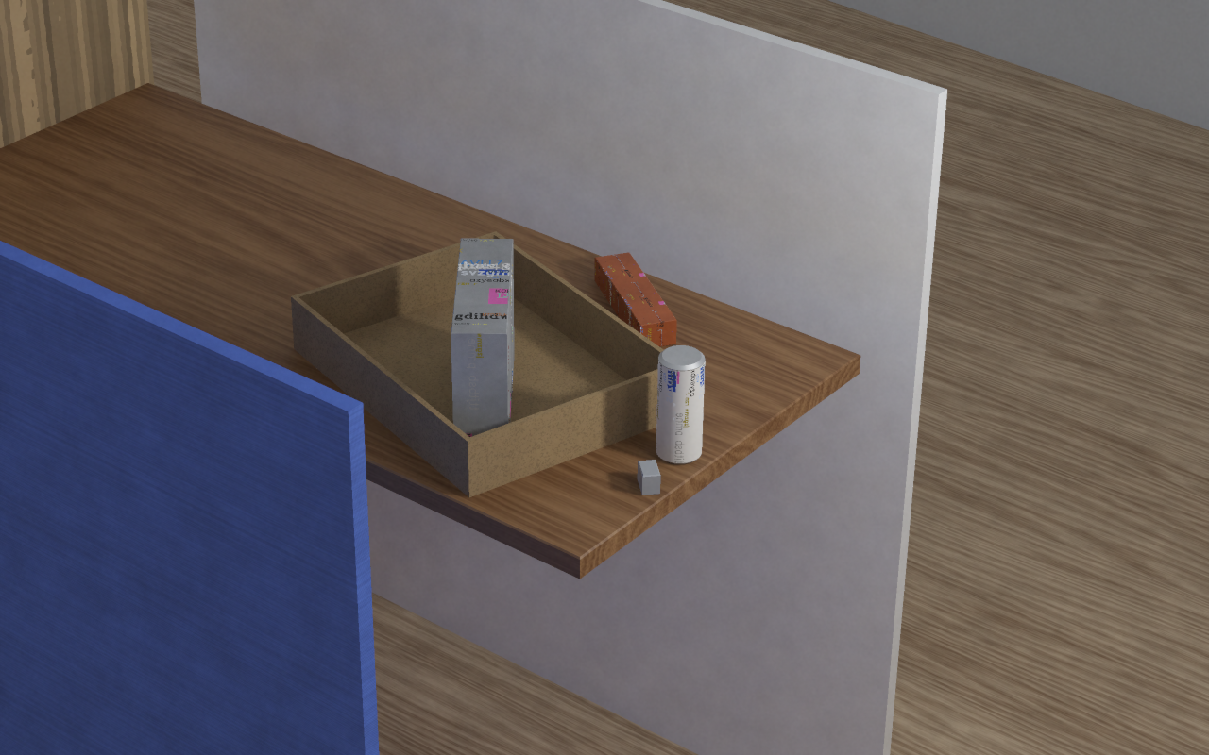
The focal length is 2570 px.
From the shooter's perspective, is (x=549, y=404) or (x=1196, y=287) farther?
(x=1196, y=287)

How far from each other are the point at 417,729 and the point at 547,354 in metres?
0.969

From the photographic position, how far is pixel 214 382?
2477mm

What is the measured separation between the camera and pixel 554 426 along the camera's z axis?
9.629 feet

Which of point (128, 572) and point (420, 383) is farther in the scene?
point (420, 383)

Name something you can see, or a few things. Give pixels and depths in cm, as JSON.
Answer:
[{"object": "block", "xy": [649, 477], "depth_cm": 289.9}, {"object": "can", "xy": [680, 405], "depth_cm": 291.9}]

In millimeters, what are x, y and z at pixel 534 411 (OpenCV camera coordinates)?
(-84, 41, 3056)

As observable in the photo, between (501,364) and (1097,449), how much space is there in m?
1.988

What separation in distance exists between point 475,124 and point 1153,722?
1.400m

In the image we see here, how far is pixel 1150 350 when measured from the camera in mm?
4922

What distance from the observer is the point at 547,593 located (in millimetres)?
3947

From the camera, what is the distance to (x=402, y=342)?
3193mm

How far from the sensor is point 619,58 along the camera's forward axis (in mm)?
3400

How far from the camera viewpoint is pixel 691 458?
296.2 cm

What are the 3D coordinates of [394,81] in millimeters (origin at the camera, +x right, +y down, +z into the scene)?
(-302, -425, 3690)

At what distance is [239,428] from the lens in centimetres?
248.3

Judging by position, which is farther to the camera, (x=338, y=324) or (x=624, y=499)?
(x=338, y=324)

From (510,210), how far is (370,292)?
48.9 cm
